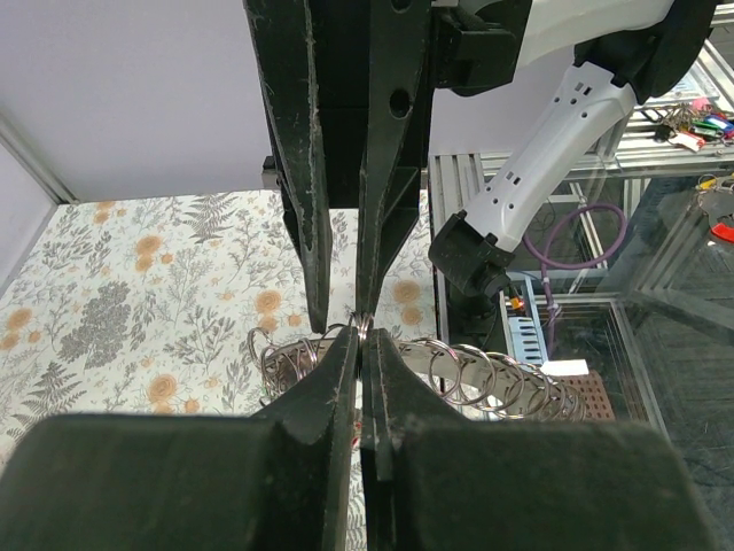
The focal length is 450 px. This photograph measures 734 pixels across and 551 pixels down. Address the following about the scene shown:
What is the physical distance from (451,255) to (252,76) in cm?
44.2

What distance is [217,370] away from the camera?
23.46 inches

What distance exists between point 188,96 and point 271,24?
26.20 inches

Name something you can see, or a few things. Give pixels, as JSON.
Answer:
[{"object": "band", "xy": [493, 385]}]

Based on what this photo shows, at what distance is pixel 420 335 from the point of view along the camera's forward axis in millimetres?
593

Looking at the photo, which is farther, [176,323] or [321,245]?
[176,323]

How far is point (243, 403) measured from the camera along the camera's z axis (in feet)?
1.852

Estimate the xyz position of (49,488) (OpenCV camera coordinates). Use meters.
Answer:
(-0.022, 0.014, 0.030)

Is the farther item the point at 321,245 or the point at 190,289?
the point at 190,289

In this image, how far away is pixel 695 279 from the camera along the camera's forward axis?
23.62 inches

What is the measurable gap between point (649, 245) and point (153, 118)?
0.816m

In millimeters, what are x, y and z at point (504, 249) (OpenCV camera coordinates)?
(147, -35, 488)

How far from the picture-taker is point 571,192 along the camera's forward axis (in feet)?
2.400

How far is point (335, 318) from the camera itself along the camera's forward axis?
62.4cm

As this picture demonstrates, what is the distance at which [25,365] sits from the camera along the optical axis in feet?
2.089

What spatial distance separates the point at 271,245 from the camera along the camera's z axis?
72.1cm

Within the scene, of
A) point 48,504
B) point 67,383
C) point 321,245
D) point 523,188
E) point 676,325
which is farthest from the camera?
point 67,383

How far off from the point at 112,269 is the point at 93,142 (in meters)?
0.247
